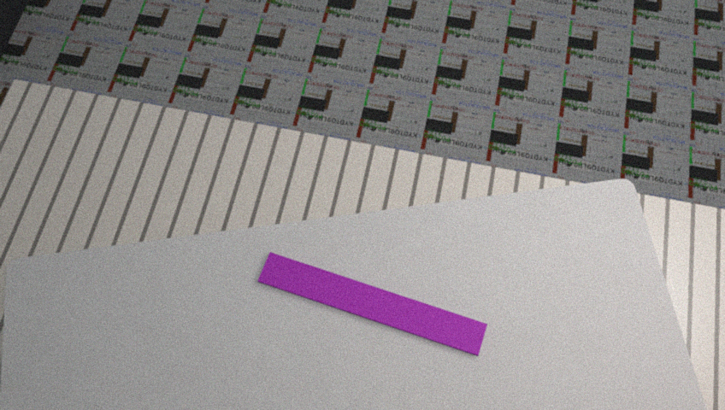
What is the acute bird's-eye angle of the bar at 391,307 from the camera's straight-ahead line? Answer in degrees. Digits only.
71
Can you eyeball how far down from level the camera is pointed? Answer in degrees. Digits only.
66
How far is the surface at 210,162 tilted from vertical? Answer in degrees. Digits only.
90
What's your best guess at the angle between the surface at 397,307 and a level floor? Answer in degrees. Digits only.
0
